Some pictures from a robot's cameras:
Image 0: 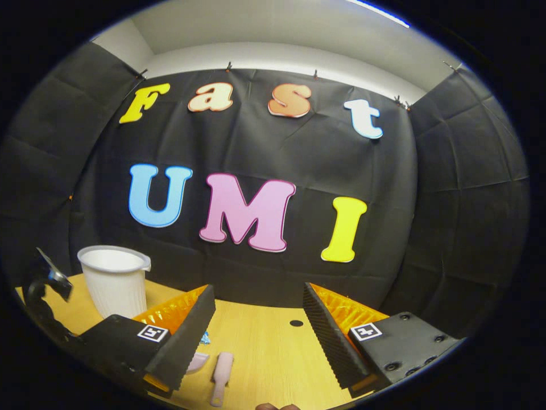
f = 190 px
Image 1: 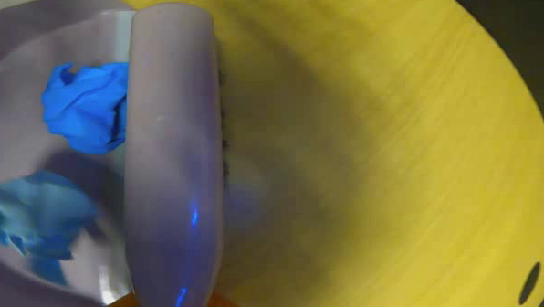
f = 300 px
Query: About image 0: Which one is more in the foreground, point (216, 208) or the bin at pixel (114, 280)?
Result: The bin at pixel (114, 280).
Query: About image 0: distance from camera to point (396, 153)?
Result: It's about 748 mm away.
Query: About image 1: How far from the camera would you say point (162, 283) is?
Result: About 87 mm from the camera.
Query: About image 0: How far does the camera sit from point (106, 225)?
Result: It's 652 mm away.
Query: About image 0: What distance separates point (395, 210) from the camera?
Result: Its depth is about 736 mm.
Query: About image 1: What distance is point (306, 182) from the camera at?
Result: Maybe 190 mm.
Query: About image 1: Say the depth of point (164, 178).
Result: I'd say 96 mm.
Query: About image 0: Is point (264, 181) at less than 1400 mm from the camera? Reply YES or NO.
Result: YES
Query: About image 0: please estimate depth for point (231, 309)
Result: Around 621 mm.
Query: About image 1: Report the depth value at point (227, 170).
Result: I'd estimate 178 mm.
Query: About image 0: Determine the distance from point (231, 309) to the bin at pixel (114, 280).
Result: My estimate is 493 mm.
